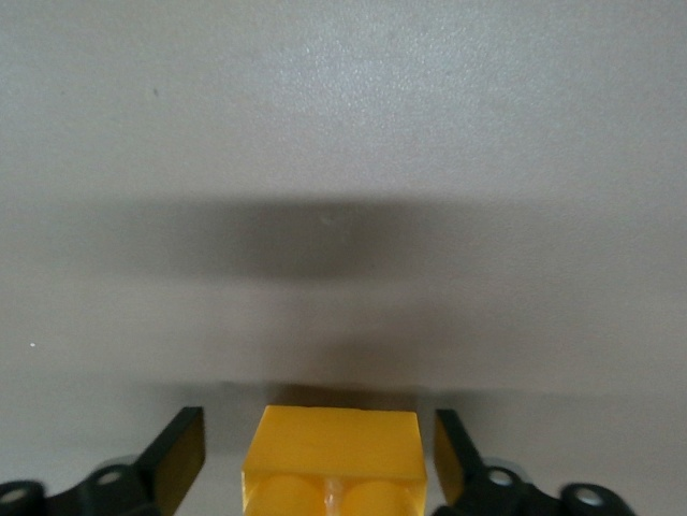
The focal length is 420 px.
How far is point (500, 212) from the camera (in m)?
0.148
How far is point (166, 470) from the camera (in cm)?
12.1
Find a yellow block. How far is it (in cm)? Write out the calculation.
Location: (318, 461)
Endpoints: (245, 460), (423, 460)
Size in pixels = 423 - 245 = 178 px
Actual size ≈ 6.1 cm
Depth = focal length * actual size / size in pixels = 420 * 6.1 / 178 = 14.4 cm
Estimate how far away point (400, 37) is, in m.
0.135
